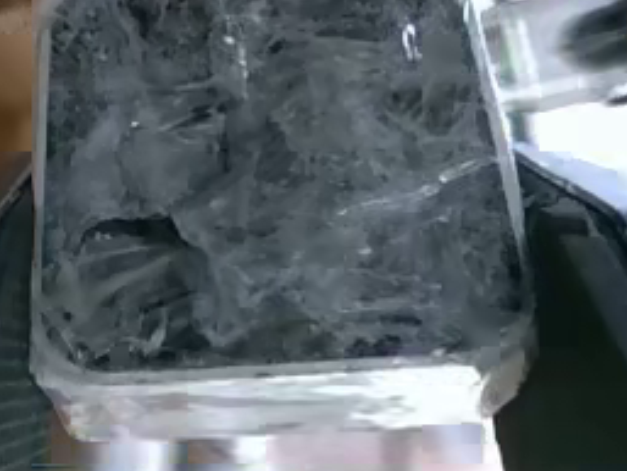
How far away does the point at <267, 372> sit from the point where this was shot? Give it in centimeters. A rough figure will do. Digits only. 8
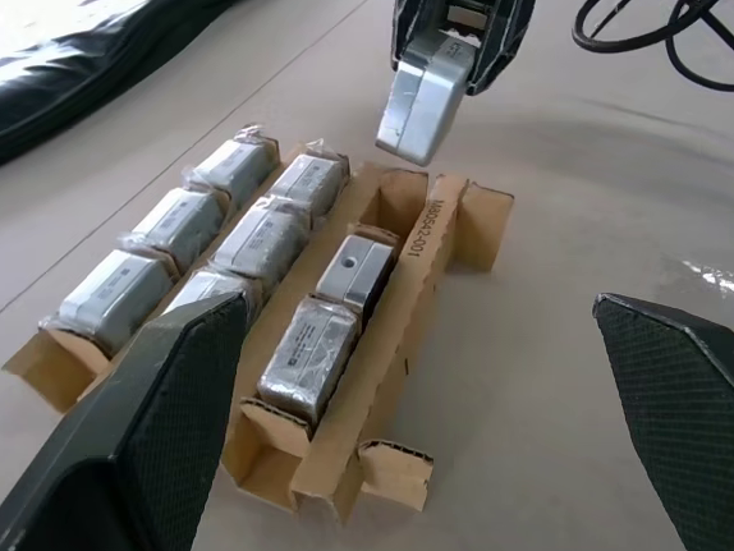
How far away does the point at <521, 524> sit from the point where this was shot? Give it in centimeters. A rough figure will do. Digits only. 18
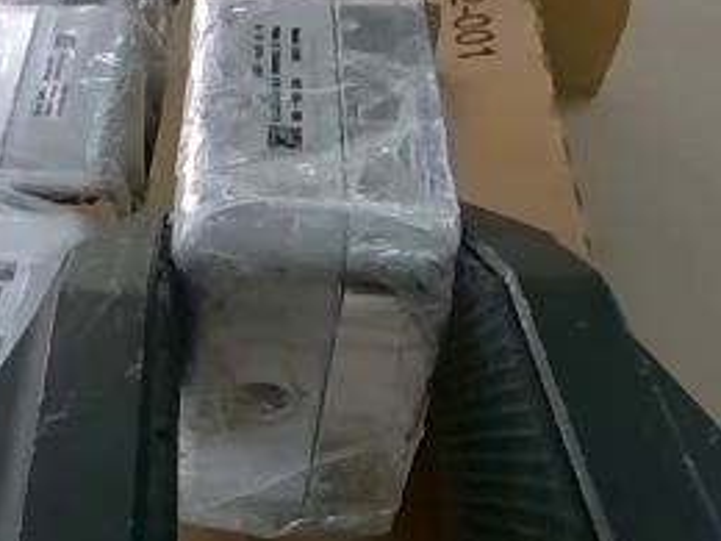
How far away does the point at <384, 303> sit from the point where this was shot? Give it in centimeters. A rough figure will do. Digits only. 9
